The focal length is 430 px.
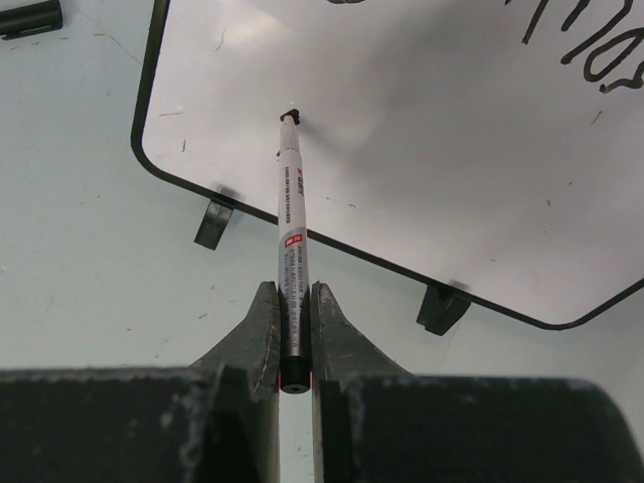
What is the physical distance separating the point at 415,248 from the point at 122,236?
16.9 centimetres

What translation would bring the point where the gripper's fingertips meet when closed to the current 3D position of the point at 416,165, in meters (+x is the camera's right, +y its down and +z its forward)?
(0.054, -0.055, 0.065)

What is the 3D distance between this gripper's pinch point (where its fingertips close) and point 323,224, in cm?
10.0

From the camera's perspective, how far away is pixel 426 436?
0.032 meters

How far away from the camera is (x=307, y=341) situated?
0.091m

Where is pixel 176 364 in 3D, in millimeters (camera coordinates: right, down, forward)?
(-85, 71, 246)

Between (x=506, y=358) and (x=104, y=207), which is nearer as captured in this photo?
(x=104, y=207)

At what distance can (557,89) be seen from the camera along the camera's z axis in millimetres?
185

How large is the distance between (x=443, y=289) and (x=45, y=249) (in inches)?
9.18

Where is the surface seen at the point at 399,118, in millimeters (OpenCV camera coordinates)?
(35, -56, 198)

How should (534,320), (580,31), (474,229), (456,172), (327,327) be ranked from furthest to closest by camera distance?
1. (534,320)
2. (474,229)
3. (456,172)
4. (580,31)
5. (327,327)

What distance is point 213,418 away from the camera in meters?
0.032

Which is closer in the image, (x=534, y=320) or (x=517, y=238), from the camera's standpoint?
(x=517, y=238)

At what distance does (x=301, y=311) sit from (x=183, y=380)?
79 mm

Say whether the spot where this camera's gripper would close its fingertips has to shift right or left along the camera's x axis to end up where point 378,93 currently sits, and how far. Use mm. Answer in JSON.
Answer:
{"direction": "right", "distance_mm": 33}

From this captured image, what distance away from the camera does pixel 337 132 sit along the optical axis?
0.670ft

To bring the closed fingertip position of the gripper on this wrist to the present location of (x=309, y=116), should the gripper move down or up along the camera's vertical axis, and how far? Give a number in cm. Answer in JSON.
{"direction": "up", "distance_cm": 7.5}

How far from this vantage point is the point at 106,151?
244 millimetres

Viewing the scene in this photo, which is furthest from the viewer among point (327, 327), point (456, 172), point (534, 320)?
point (534, 320)

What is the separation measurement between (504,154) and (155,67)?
0.541 ft

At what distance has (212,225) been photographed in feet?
0.777

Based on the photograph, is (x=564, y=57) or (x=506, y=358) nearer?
(x=564, y=57)

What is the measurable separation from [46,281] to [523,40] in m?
0.259

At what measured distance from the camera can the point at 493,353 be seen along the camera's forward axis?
304 millimetres

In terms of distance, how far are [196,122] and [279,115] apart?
4.1cm

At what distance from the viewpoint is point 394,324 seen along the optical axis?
28.5 centimetres

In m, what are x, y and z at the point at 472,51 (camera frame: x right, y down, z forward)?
(0.060, -0.076, 0.176)
